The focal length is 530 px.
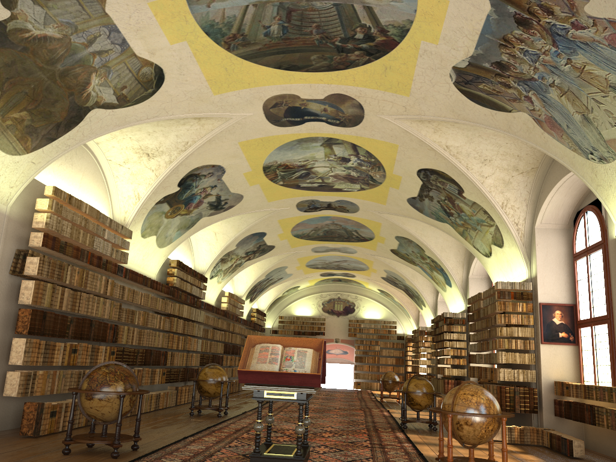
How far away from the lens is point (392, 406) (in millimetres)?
22179

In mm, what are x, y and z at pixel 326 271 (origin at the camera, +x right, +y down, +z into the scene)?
(1192, 1945, 34644)

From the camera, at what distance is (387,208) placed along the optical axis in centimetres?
1922

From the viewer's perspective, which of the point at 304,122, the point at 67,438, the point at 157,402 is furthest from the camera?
the point at 157,402

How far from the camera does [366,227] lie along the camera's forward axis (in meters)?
22.6

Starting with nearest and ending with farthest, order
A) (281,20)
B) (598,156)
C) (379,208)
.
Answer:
(598,156) < (281,20) < (379,208)

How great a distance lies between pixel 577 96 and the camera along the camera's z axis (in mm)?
8373

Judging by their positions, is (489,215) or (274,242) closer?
(489,215)

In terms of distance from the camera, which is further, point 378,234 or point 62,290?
point 378,234

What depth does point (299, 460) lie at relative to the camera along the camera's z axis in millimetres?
7878

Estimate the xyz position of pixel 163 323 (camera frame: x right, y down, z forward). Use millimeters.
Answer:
(-4615, 2635, 17084)

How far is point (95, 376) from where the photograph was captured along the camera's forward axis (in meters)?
8.53

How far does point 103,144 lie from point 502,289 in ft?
34.8

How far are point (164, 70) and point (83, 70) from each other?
1545mm

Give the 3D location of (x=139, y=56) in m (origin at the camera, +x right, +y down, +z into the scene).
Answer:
(-3.07, -3.38, 9.75)

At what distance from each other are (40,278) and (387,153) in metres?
9.01

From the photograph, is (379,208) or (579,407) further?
(379,208)

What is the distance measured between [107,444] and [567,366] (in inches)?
408

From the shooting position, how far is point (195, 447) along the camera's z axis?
9.44m

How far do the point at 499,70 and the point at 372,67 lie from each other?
8.33 feet

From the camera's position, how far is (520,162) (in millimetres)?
12831

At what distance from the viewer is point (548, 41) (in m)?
7.89

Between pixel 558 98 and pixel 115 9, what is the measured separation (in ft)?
24.0
